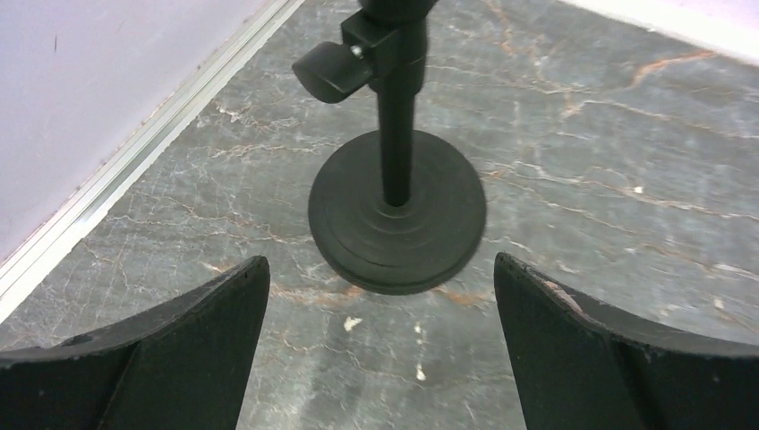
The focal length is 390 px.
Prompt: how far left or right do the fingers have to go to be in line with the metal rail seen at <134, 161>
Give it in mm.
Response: Left: 177 millimeters

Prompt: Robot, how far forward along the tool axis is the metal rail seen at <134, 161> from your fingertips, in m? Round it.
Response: 0.13 meters

